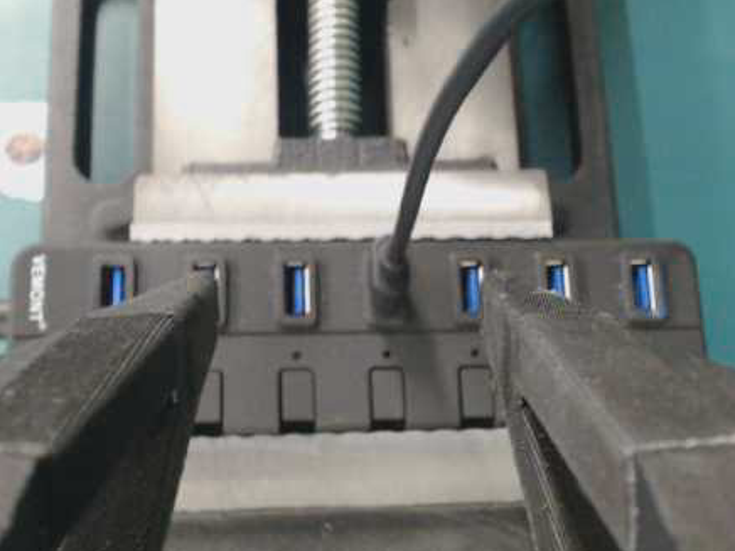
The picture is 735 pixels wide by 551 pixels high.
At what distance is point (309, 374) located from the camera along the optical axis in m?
0.249

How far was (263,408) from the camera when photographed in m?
0.246

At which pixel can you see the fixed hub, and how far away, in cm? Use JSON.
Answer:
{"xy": [344, 300], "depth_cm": 25.5}

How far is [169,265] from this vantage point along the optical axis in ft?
0.831

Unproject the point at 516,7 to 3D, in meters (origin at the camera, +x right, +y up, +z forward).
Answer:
(0.016, 0.029, 0.120)

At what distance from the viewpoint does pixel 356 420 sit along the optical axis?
247 millimetres

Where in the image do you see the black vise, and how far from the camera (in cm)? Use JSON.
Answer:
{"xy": [327, 29], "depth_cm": 28.7}

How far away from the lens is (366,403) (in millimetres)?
249

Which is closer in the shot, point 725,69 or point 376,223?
point 376,223

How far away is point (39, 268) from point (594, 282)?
130 millimetres

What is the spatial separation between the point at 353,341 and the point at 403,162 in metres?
0.049

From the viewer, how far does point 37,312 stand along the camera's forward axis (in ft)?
0.811

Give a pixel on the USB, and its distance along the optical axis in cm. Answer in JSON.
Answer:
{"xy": [390, 290], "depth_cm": 23.9}

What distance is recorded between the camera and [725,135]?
1.101ft

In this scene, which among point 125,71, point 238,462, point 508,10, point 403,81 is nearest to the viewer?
point 508,10

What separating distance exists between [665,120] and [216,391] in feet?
0.560

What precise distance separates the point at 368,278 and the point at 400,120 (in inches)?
2.45

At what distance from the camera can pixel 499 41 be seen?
0.128 metres

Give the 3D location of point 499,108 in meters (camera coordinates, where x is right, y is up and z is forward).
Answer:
(0.036, 0.046, 0.300)

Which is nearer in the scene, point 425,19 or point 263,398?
point 263,398
